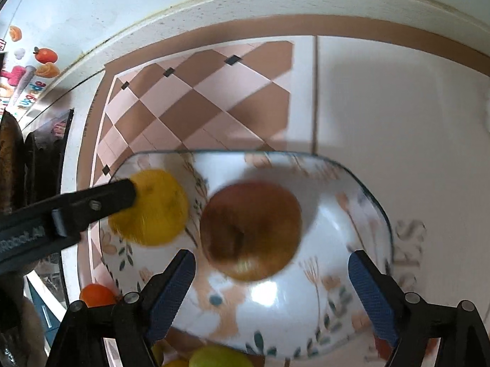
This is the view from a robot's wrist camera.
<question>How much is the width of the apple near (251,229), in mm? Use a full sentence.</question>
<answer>The apple near (251,229) is roughly 59 mm across.</answer>
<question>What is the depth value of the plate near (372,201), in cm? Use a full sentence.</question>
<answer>The range from the camera to the plate near (372,201) is 13.4 cm.</answer>
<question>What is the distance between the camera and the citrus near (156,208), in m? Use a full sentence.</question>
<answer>The citrus near (156,208) appears at a camera distance of 0.135 m.</answer>
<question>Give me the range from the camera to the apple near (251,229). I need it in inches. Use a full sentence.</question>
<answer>Looking through the camera, the apple near (251,229) is about 4.5 in away.</answer>
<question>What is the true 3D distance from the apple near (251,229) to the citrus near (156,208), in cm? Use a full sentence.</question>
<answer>In the real scene, the apple near (251,229) and the citrus near (156,208) are separated by 7.2 cm, point to point.</answer>
